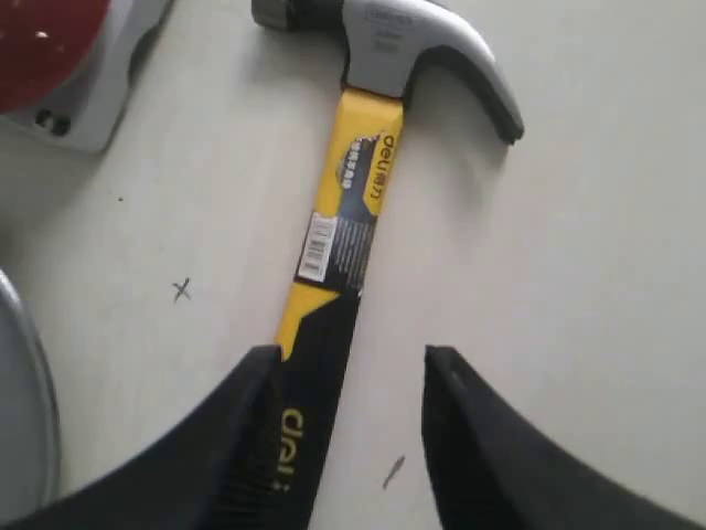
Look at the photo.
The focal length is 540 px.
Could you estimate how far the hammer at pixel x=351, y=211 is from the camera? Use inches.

around 7.3 inches

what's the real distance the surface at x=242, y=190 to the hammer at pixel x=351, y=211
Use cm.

around 4.8 centimeters

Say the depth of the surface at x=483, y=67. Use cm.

around 18.1 centimeters

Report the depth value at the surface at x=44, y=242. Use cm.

around 21.1 centimeters

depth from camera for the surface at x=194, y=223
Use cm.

around 20.8 centimeters

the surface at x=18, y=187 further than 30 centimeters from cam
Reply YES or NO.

NO

